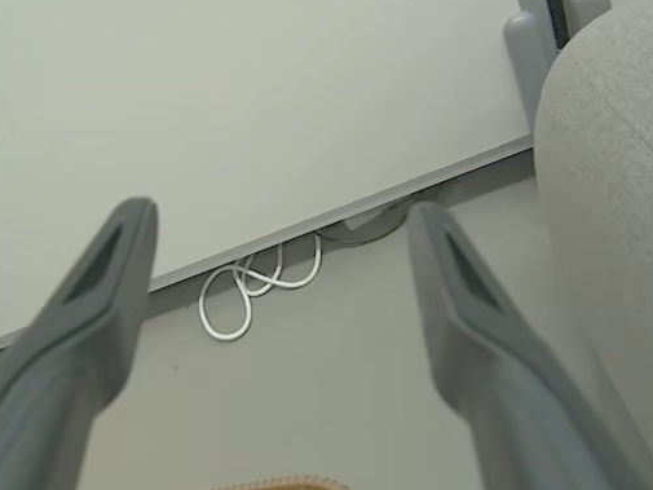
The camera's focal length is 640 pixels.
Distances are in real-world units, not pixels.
1. Measure the straight-line distance from the spot at (493, 323) to the spot at (95, 170). Tell me briefly.
About 30.4 in, straight-line.
2. Estimate the distance from the camera to the spot at (93, 17). Tell me briefly.
Estimated at 26.1 in.
3. What's the distance to the spot at (493, 323) from the camera position? Tell me briefly.
Depth: 3.2 in.
4. The spot at (365, 92): less than 13 in from camera?
no
5. between the spot at (76, 382) and the spot at (362, 309) which is further from camera
Tell me briefly.
Looks like the spot at (362, 309).
6. Depth of the spot at (26, 109) from the viewer? Answer in a sentence.
I'd estimate 28.3 in.
7. The spot at (95, 170) closer than 60 in to the lens?
yes
